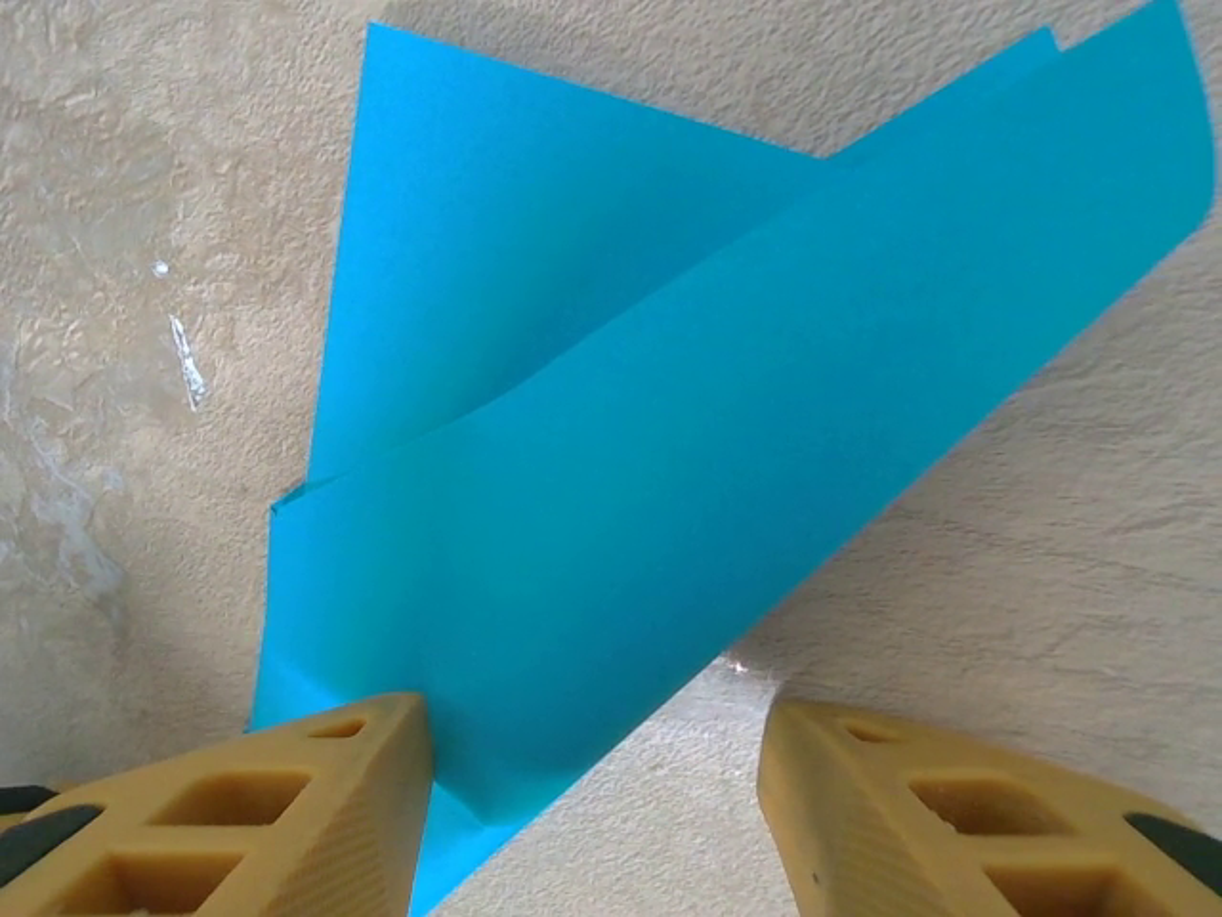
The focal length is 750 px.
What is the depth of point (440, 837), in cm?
10.0
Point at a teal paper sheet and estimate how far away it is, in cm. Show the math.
Pixel: (646, 352)
Edges: (423, 39), (857, 530)
Size in the image = √((857 − 423)² + (530 − 39)²) = 655 px
True size ≈ 6.4 cm
Depth = focal length × true size / size in the image = 750 × 6.4 / 655 = 7.3 cm
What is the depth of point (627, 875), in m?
0.10
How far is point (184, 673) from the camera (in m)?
0.12
